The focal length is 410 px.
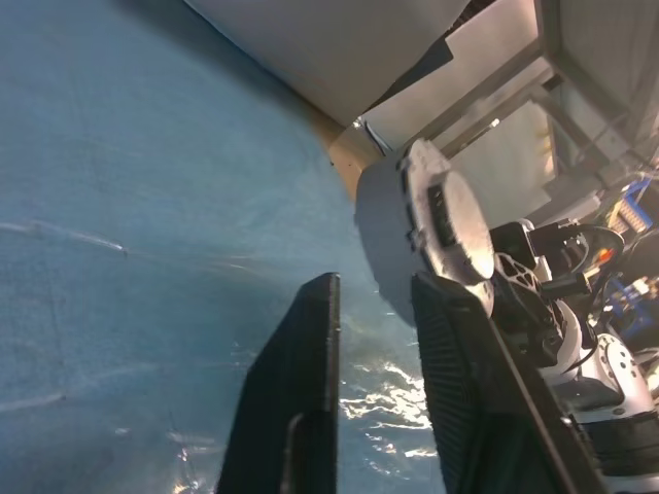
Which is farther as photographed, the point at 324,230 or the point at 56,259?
the point at 324,230

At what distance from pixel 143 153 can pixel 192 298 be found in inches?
4.27

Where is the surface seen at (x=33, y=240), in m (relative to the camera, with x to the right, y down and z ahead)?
(-0.125, -0.004, 0.166)

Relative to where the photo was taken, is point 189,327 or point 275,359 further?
point 189,327

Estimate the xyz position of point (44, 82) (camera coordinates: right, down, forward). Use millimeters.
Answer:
(-165, -96, 228)

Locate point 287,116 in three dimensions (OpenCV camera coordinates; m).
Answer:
(-0.061, -0.180, 0.544)

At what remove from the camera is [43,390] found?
5.37 inches

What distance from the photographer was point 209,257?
0.25 metres

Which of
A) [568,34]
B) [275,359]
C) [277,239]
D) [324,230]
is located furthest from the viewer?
[568,34]

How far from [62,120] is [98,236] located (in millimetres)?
79

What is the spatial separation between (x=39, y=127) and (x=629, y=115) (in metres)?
0.98

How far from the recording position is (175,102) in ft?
1.09

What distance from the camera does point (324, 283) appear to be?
0.09 meters

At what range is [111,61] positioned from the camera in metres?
0.29

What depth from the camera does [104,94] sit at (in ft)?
0.86

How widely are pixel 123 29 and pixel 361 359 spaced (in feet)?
1.11

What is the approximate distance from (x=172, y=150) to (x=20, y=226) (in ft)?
0.45

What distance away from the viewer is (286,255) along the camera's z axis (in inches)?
12.58

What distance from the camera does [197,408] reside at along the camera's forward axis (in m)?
0.18

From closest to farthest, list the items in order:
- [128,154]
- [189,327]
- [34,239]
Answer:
[34,239]
[189,327]
[128,154]

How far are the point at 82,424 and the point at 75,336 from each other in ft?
0.11

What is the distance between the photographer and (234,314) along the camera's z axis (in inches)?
9.17

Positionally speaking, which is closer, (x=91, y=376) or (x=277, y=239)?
(x=91, y=376)
